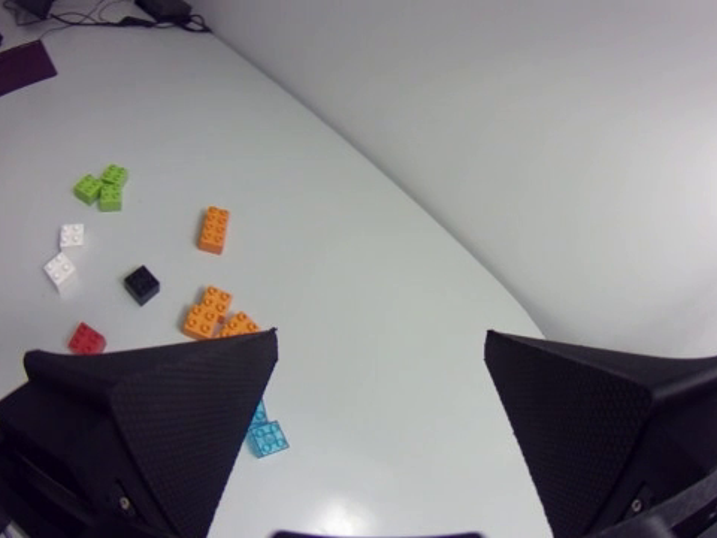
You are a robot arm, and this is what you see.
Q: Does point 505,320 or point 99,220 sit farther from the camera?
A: Point 505,320 is more distant.
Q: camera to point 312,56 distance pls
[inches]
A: About 27.8 inches.
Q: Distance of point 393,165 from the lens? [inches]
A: 29.9 inches.
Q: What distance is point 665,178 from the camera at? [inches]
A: Approximately 18.2 inches.
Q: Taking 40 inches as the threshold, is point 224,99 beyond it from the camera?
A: no
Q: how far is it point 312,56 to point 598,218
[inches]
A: I get 29.9 inches.
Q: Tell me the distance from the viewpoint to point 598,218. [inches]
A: Depth: 23.1 inches.
